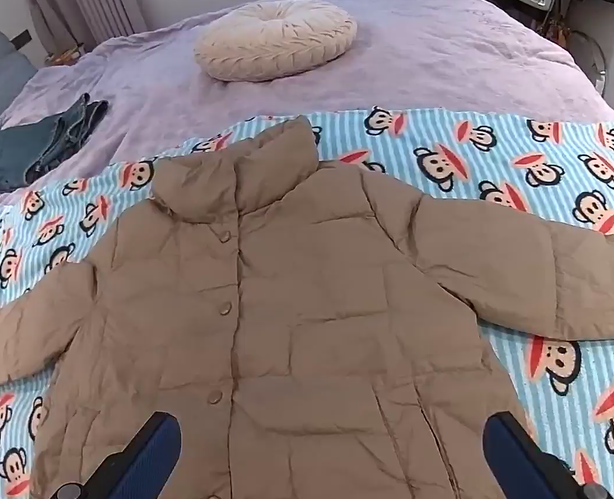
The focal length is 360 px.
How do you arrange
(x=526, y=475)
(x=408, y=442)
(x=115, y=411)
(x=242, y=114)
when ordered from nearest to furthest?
1. (x=526, y=475)
2. (x=408, y=442)
3. (x=115, y=411)
4. (x=242, y=114)

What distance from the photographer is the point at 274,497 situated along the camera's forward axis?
0.239 meters

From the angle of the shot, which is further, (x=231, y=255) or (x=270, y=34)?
(x=270, y=34)

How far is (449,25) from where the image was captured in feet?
2.637

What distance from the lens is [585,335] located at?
0.289 metres

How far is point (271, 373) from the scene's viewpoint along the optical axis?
1.045ft

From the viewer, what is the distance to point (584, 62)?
108.1cm

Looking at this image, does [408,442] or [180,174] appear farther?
[180,174]

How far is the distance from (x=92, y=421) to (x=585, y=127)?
33.84 inches

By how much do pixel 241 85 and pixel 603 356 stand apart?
76.9 cm

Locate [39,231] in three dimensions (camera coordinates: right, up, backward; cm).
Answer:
(-51.1, 6.1, -55.4)

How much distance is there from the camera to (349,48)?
72.7 cm

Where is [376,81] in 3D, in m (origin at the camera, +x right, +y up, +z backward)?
(0.125, 0.326, -0.631)

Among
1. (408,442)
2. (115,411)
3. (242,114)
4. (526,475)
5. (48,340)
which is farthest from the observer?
(242,114)

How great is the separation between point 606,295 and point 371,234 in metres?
0.283

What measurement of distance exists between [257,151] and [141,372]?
0.299 m

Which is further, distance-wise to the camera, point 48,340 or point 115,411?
point 48,340

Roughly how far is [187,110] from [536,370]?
0.746 meters

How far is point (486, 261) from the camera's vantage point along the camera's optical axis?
34.4 centimetres

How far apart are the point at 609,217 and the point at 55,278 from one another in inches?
31.46

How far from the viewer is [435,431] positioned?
25.8 cm

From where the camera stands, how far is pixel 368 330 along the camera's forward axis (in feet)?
1.068

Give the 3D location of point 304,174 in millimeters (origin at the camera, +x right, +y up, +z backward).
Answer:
(-4, 93, -440)
